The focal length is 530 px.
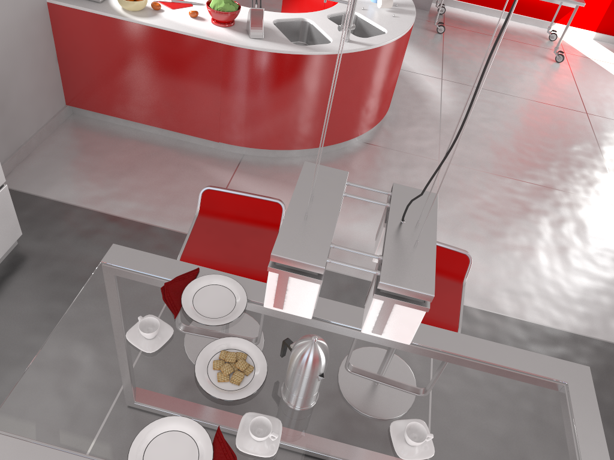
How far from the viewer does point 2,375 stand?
98.9 inches

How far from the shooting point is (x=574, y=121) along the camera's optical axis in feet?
17.2

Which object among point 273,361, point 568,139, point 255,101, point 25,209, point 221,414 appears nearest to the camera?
point 221,414

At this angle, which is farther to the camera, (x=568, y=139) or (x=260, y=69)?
(x=568, y=139)

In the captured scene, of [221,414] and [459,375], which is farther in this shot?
[459,375]

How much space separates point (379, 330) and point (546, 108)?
506 centimetres

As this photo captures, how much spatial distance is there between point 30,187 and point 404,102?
3249 mm

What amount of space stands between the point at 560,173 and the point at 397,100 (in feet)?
5.16

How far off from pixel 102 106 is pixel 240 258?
2324 mm

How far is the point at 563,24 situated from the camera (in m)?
6.93

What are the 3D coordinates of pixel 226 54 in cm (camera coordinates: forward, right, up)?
(347, -53, 115)

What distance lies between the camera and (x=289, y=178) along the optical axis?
12.9ft

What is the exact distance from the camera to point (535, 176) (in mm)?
4420

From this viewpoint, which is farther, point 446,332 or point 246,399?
point 446,332

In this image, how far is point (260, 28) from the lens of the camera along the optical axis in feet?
11.4

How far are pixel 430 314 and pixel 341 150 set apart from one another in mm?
2305

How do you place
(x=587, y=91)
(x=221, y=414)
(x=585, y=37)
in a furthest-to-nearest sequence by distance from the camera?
(x=585, y=37), (x=587, y=91), (x=221, y=414)

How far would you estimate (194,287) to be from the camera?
5.85ft

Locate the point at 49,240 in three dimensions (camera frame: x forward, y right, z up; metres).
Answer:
(3.15, -1.53, -0.06)

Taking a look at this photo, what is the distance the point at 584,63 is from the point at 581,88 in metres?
0.77

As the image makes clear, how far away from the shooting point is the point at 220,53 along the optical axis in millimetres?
3470

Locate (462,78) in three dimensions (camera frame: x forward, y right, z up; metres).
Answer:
(5.55, 1.63, 1.59)

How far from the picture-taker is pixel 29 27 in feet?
11.1
